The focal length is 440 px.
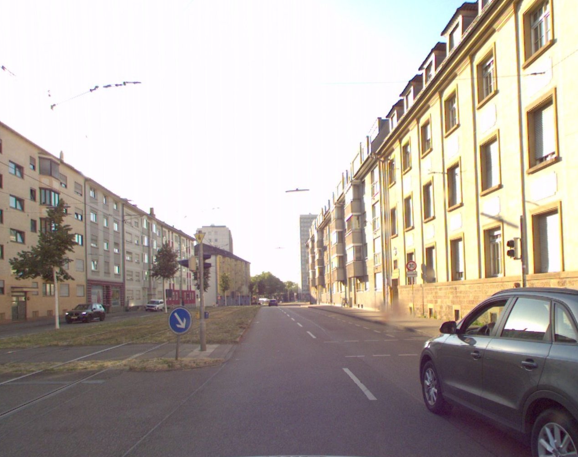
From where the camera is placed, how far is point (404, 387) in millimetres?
7053

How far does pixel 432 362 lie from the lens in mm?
5677

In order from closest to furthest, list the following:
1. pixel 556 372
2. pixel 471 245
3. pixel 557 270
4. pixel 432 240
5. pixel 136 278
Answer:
pixel 556 372, pixel 557 270, pixel 471 245, pixel 432 240, pixel 136 278

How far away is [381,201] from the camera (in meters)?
33.1

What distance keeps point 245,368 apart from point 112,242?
53638mm

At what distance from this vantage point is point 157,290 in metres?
76.0

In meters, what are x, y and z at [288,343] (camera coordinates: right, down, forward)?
(-0.03, 3.83, 14.42)

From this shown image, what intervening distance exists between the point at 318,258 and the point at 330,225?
32.2 ft

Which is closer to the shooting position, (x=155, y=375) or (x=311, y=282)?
(x=155, y=375)

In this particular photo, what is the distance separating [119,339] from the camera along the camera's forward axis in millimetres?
16742

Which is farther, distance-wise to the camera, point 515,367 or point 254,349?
point 254,349

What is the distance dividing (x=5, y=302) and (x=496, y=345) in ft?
128

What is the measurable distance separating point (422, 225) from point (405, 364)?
16.3m

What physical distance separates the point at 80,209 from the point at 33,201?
30.8 feet

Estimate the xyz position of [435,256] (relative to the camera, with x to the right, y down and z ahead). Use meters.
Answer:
(7.58, 1.52, 22.93)

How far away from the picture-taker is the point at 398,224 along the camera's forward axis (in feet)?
95.4

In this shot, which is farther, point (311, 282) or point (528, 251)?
point (311, 282)

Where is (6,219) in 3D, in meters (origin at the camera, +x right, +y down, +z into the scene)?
(-22.70, -0.62, 35.50)

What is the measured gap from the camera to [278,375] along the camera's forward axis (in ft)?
27.7

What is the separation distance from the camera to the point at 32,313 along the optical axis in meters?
38.1

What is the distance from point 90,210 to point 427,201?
41.4 m

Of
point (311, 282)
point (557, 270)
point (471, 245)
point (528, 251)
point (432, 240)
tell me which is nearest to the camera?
point (557, 270)

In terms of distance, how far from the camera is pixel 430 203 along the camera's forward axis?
2435 cm
